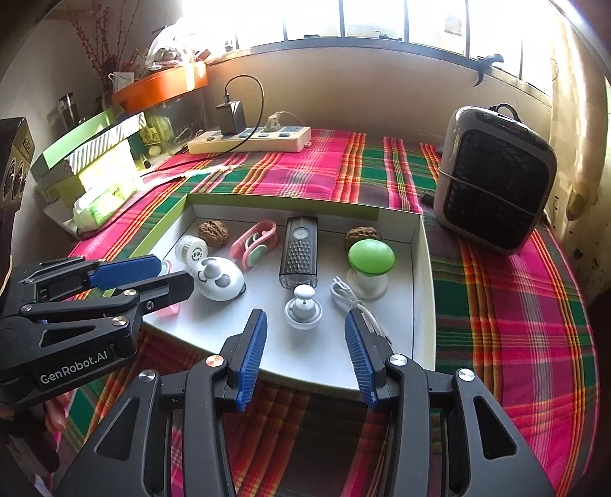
Q: Assuming the axes x right, y down, z forward, what is the location of the remote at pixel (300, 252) in inches relative to the camera?
A: (-0.1, -0.1, 6.9)
Q: Output the position of the white round gadget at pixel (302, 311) relative to the camera: x, y, z in inches, axes x right, y down, z forward.
A: (0.0, 1.4, 5.9)
